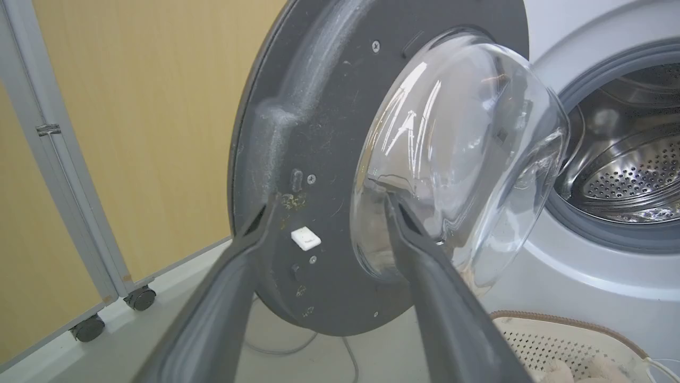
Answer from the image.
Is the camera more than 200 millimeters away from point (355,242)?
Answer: yes
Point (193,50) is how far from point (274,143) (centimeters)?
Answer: The distance separating point (274,143) and point (193,50) is roughly 55.5 centimeters.
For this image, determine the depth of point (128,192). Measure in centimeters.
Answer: Relative to the camera, point (128,192) sits at a depth of 56.5 centimeters.
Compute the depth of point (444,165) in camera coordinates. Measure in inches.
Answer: The distance between the lens and point (444,165) is 8.9 inches.
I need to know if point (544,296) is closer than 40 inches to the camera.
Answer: yes
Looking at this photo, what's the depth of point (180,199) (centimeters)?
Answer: Relative to the camera, point (180,199) sits at a depth of 67.2 centimeters.
